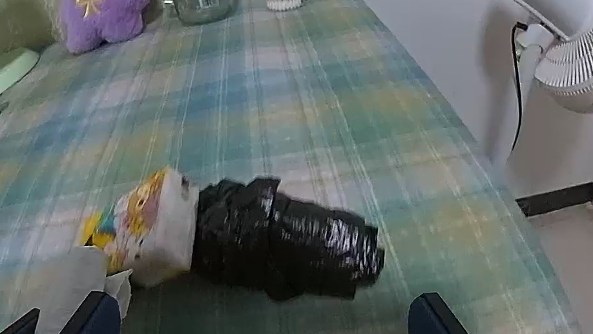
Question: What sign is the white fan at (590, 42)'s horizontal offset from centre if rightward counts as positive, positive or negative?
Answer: positive

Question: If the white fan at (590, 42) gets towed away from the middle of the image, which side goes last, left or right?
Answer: left

